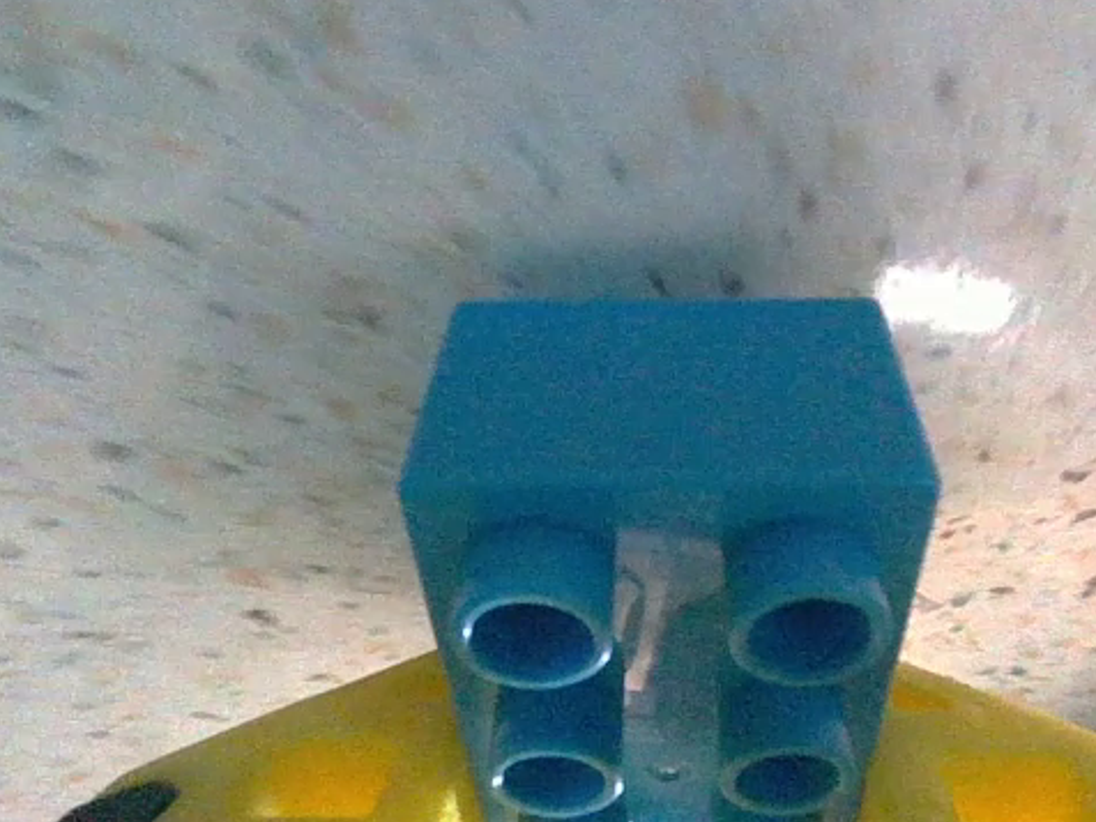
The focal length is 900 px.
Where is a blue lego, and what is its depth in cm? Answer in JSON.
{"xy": [671, 498], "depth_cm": 5.3}
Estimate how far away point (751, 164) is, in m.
0.072
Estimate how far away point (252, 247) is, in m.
0.072
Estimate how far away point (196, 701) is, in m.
0.107
